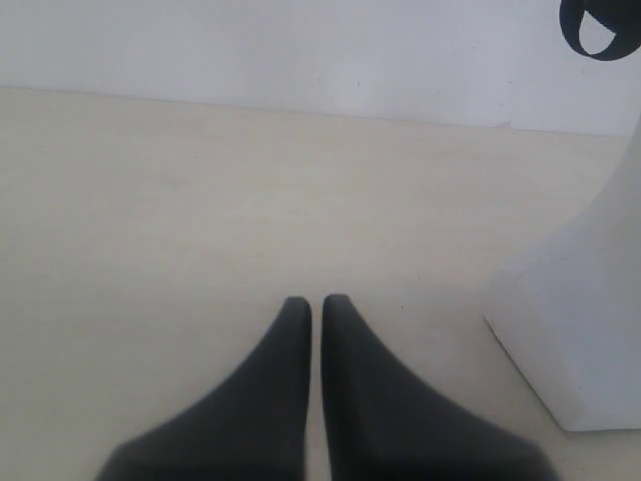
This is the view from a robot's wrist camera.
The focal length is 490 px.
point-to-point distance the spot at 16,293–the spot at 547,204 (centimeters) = 43.6
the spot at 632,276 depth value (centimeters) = 25.2
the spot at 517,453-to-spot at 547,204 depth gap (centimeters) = 41.5
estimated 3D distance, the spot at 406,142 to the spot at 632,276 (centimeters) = 33.7
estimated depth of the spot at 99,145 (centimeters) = 46.0
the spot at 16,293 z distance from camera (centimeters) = 29.1
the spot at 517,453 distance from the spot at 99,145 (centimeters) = 47.2
